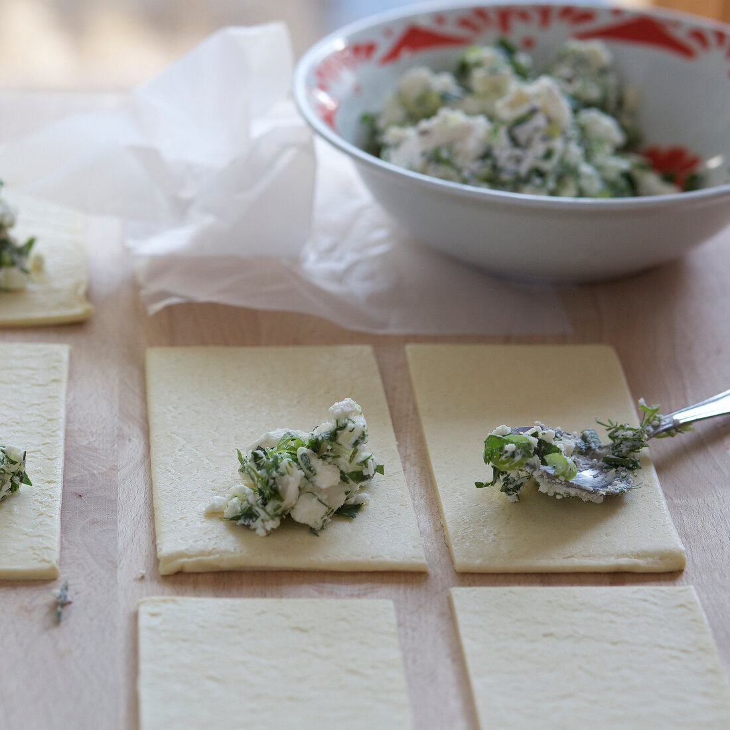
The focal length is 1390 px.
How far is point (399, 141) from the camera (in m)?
0.641
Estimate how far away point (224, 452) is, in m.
0.536
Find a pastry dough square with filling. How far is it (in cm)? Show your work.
Position in the image: (236, 418)
Opposite edges: (146, 385), (421, 543)
Size in the image = √((421 − 146)² + (543 − 385)²) = 317 px
Real size ≈ 12.3 cm
Distance = focal length × real size / size in the image = 1390 × 12.3 / 317 = 53.9 cm
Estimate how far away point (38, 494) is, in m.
0.510
